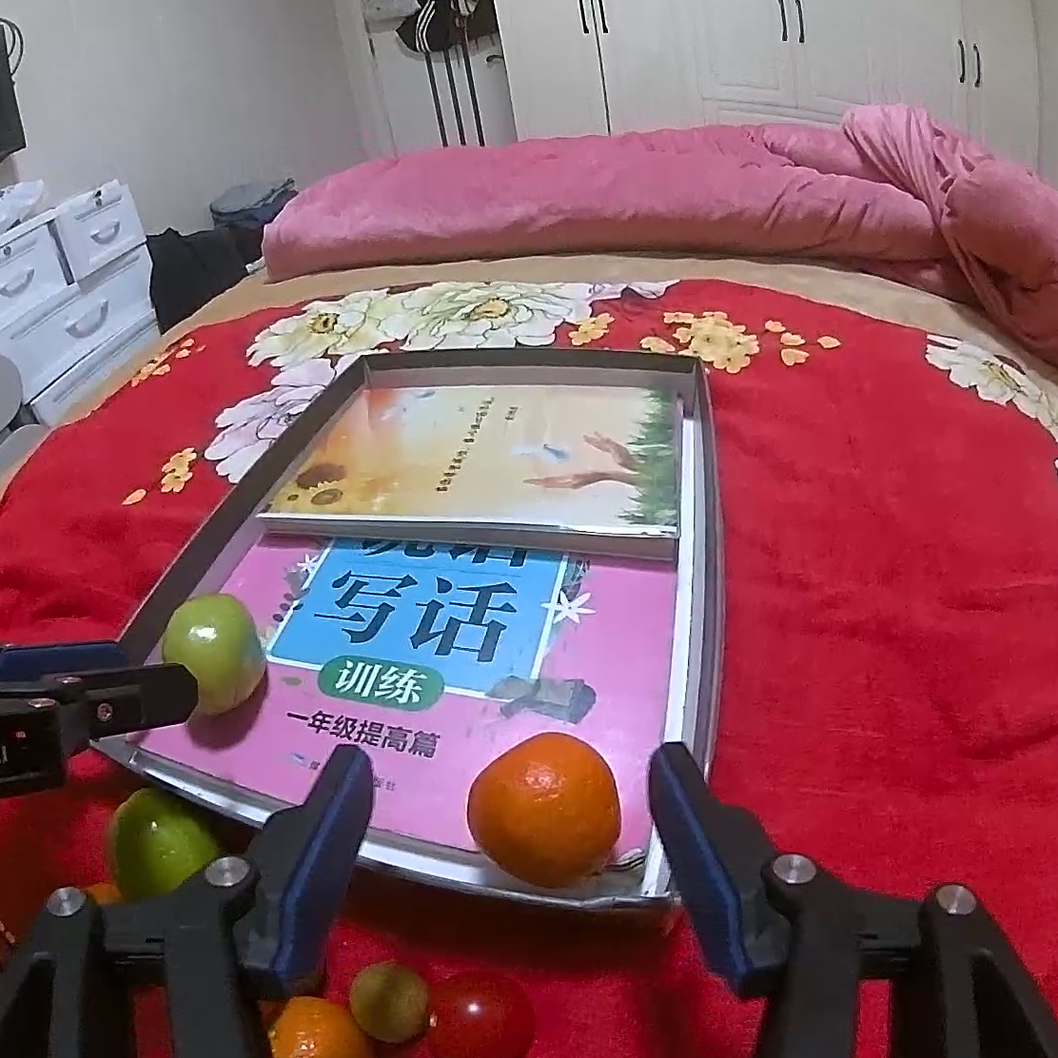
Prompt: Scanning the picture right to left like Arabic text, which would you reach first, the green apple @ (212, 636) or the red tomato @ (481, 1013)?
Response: The red tomato.

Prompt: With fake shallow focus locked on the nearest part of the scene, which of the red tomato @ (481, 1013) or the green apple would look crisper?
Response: The red tomato.

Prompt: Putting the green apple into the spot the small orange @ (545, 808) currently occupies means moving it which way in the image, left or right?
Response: Right.

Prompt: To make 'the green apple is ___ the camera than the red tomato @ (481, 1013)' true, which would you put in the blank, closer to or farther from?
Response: Farther from.

